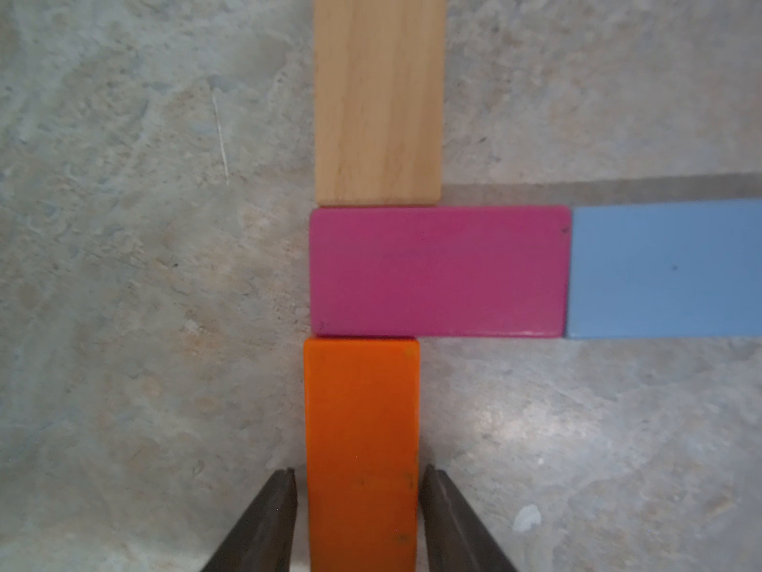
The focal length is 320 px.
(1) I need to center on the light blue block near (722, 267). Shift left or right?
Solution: Looks like right.
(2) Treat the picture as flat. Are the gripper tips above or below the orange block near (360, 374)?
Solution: In the picture, the gripper tips are below the orange block near (360, 374).
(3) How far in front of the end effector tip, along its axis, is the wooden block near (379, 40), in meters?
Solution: Around 0.03 m forward.
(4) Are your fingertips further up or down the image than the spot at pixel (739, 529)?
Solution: The fingertips are further up in the image.
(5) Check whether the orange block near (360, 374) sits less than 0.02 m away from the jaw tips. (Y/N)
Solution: N
